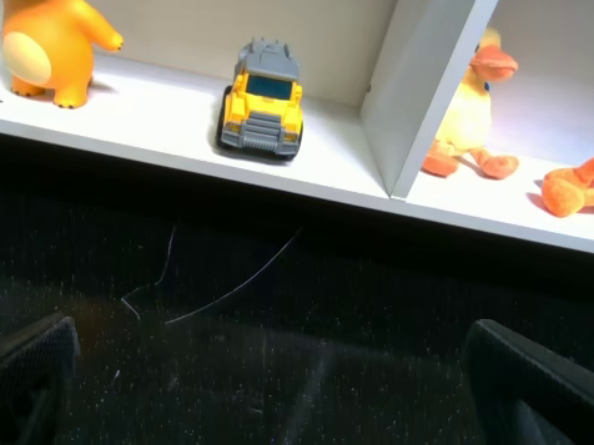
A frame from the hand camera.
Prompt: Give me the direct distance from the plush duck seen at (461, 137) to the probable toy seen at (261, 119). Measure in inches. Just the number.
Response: 7.5

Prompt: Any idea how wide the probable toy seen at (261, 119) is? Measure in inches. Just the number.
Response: 2.2

